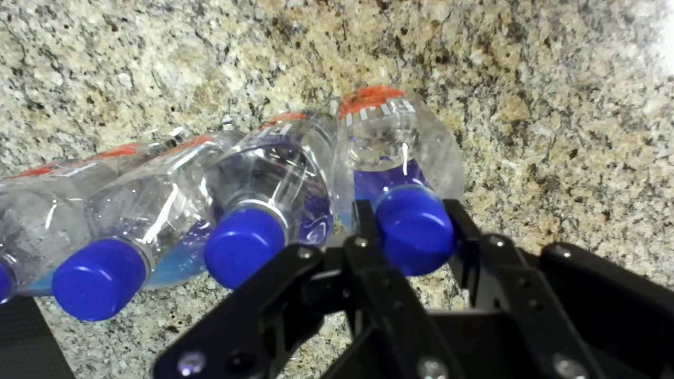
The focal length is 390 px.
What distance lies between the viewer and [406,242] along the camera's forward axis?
144 mm

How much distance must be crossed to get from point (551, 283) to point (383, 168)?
0.086m

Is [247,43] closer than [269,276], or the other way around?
[269,276]

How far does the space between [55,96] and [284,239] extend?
27.4cm

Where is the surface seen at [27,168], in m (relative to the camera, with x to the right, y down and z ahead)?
(-0.271, -0.019, 0.335)

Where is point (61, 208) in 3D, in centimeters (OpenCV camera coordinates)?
(-14.4, 0.9, 20.1)

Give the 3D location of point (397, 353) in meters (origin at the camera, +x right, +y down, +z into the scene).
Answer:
(0.011, 0.031, 0.073)

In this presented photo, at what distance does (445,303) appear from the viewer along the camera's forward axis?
36.3 cm

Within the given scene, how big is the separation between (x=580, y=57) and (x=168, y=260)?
308 millimetres

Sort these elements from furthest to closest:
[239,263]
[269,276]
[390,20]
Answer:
[390,20]
[239,263]
[269,276]

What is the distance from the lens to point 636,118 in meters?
0.298

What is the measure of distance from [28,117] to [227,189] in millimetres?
247

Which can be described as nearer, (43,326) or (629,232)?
(629,232)

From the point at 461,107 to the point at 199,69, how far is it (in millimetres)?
206

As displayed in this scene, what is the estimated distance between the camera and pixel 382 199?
0.160m

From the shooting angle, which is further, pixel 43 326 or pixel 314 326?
pixel 43 326

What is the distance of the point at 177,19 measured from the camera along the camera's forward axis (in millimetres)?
289

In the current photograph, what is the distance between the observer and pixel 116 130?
32.0cm

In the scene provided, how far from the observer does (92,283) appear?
5.91 inches

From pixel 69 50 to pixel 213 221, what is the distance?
0.214 meters

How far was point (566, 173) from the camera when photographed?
315 mm

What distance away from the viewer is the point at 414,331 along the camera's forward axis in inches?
3.08

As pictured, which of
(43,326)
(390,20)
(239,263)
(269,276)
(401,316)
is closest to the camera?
(401,316)
